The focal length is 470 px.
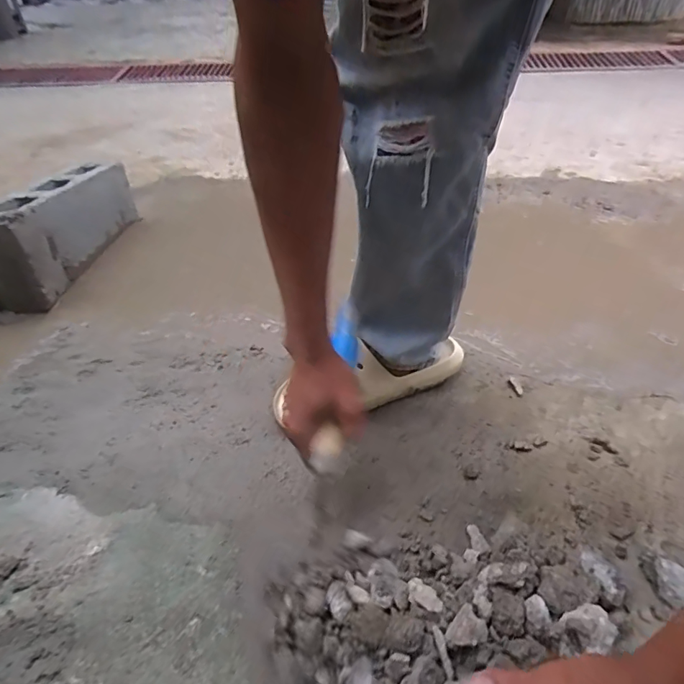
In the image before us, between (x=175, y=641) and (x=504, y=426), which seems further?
(x=504, y=426)

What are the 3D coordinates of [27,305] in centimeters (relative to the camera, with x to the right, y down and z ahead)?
(-57.3, -6.4, 87.6)

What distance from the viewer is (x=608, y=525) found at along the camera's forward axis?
18.44 inches

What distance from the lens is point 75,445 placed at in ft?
1.962

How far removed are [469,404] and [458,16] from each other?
0.426 m

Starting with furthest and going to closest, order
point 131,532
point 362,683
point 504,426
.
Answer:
1. point 504,426
2. point 131,532
3. point 362,683

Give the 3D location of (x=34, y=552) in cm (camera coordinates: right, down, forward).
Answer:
(-31.6, 21.9, 48.3)

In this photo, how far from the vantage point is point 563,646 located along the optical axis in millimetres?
332

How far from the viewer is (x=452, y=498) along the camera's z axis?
504 millimetres

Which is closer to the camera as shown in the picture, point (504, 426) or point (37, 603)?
point (37, 603)

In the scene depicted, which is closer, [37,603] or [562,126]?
[37,603]

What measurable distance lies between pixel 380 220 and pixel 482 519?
1.071 ft

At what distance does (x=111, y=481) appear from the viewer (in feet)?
1.806

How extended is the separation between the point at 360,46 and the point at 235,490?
0.455 metres

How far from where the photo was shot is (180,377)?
0.694 metres

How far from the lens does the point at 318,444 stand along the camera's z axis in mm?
445

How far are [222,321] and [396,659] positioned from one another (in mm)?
583

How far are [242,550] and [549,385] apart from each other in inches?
17.53

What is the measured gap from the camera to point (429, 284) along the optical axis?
552 mm

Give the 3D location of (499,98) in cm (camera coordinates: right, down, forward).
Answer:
(13.9, -21.3, 41.5)

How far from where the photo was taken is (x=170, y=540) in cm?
48.5

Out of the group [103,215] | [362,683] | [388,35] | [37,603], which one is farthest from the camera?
[103,215]

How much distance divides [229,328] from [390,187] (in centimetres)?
42.1
